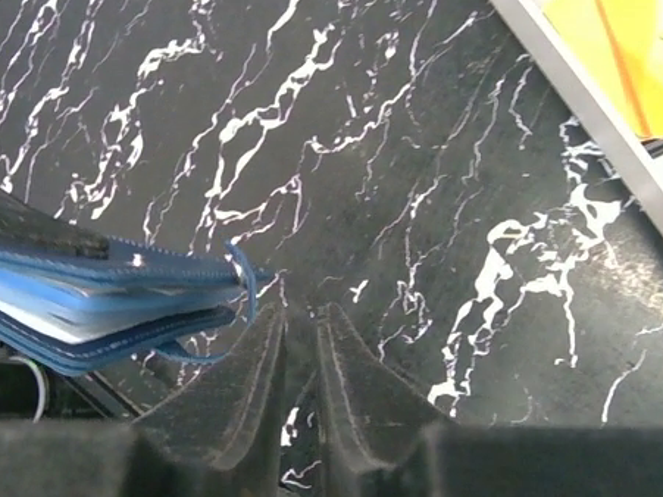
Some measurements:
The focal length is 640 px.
The camera sees pixel <287, 255> at a depth of 44.0 cm.
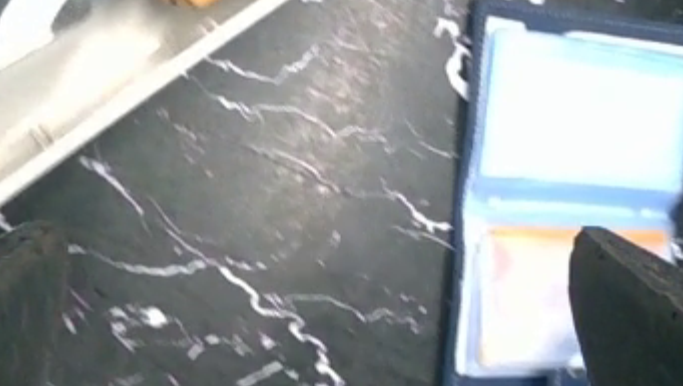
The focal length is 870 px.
The camera sees pixel <203, 331> at a depth of 31.2 cm.
